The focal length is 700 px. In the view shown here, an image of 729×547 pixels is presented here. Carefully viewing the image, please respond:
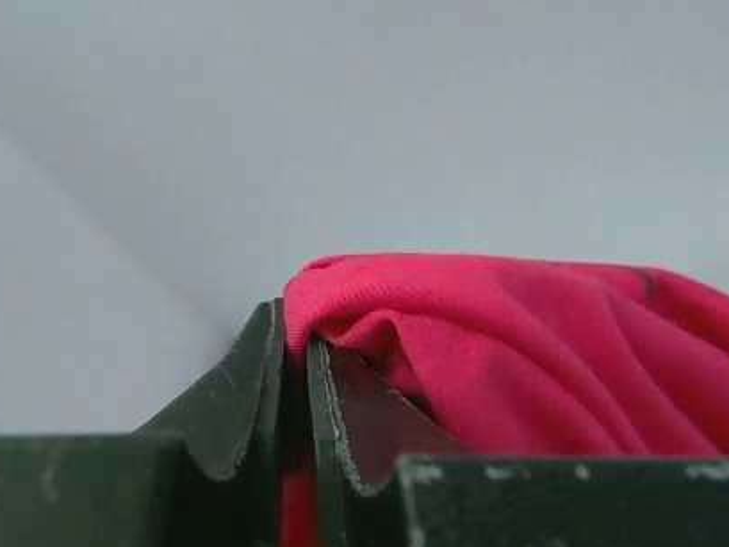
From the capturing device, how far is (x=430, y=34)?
52.3 centimetres

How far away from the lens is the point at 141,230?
2.854 ft

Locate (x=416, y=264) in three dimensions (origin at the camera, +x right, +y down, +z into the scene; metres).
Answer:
(0.008, -0.002, 0.113)

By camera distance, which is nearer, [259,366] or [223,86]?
[259,366]

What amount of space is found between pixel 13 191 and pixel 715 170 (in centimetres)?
75.3

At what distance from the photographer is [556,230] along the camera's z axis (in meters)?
0.650

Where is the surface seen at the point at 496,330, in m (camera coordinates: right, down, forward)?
(0.019, 0.008, 0.108)

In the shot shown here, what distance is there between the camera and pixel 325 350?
114 millimetres

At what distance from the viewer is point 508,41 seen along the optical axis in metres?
0.511

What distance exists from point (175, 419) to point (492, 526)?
0.190 ft

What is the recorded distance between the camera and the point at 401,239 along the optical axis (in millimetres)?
729

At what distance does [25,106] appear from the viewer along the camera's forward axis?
73.7 cm

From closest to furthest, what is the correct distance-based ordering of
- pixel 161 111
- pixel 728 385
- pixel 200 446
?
pixel 200 446 → pixel 728 385 → pixel 161 111

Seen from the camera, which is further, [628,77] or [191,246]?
[191,246]

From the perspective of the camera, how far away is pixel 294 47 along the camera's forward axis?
1.860ft

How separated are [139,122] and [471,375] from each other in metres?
0.670

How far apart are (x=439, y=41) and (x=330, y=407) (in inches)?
18.81

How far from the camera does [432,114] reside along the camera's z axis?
58.5 centimetres

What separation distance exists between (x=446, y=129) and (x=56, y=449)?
58.0 centimetres

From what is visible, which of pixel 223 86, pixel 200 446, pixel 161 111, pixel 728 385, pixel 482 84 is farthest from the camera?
pixel 161 111

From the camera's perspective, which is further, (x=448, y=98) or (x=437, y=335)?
(x=448, y=98)

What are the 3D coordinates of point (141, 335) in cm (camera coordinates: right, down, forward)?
(-31.0, 8.7, 95.8)

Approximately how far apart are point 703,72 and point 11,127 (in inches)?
27.75
